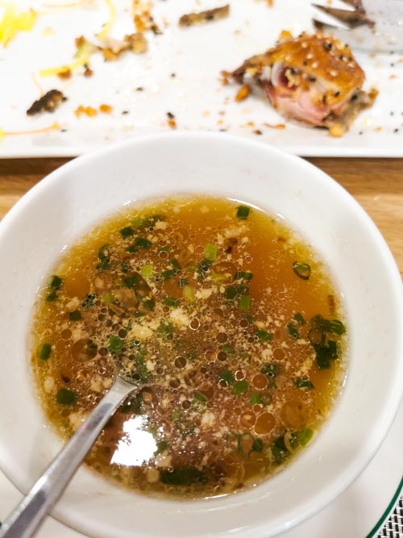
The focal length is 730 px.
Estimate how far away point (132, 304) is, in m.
0.229
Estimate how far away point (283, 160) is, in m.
0.214
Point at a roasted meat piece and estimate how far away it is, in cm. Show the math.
Location: (309, 81)
Opposite edges: (247, 60), (372, 102)
Apparent size = sqrt((372 - 247)^2 + (102 - 60)^2) = 132 px
Actual size: about 5.7 cm
Distance from the camera = focal length * actual size / apparent size = 730 * 5.7 / 132 = 31.5 cm
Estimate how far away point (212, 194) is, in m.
0.241
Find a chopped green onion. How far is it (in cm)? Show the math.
Location: (181, 476)
Opposite edges: (159, 477), (205, 475)
Apparent size = sqrt((205 - 159)^2 + (477 - 475)^2) = 46 px
Actual size: about 1.2 cm
Distance from the camera = focal length * actual size / apparent size = 730 * 1.2 / 46 = 19.0 cm
